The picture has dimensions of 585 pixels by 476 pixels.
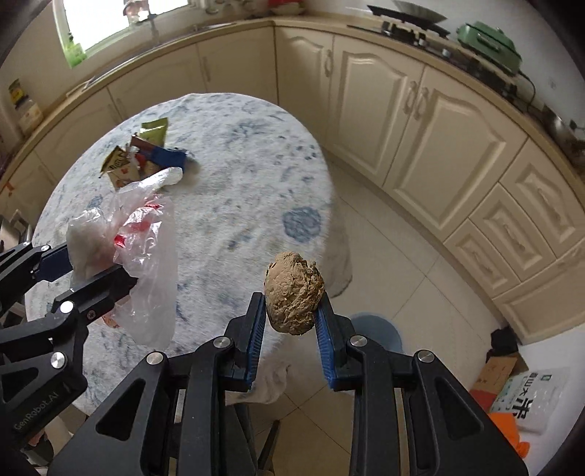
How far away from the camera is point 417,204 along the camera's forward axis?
88.9 cm

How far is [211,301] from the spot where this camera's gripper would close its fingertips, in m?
0.083

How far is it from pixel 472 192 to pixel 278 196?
795 mm

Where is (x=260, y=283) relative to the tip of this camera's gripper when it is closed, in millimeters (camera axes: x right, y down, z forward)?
(-23, -1, 57)

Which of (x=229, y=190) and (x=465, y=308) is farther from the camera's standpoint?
(x=465, y=308)

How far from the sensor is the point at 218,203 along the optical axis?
0.230m

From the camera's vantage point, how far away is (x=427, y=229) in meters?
0.923

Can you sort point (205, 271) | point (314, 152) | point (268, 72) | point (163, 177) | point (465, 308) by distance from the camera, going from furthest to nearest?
point (268, 72)
point (465, 308)
point (314, 152)
point (205, 271)
point (163, 177)

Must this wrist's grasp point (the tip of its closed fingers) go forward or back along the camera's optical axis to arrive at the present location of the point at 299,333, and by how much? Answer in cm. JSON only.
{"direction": "back", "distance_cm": 2.7}

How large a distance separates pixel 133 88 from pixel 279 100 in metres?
0.860

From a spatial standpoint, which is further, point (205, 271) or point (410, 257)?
point (410, 257)

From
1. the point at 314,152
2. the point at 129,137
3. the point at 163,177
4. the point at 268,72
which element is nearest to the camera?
the point at 163,177

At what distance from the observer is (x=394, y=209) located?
1045 mm

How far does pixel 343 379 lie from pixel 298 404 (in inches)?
32.22

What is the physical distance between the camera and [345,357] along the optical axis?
72 mm

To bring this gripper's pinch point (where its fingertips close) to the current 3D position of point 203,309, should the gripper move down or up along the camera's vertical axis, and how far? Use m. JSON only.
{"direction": "down", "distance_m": 0.022}

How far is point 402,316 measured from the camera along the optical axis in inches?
31.99

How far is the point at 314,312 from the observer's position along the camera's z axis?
10.3 cm

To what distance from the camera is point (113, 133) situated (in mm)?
349

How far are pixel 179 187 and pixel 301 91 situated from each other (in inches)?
41.95

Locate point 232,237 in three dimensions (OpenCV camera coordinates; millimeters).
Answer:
(-51, -3, 208)

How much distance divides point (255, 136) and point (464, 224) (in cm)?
88.0

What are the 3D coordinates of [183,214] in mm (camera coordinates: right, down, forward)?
(-112, -28, 226)

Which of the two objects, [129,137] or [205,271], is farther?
[129,137]

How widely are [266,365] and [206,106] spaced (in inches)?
16.48

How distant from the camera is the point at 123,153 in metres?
0.234

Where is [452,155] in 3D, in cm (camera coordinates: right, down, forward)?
(58.8, -30.2, 60.1)
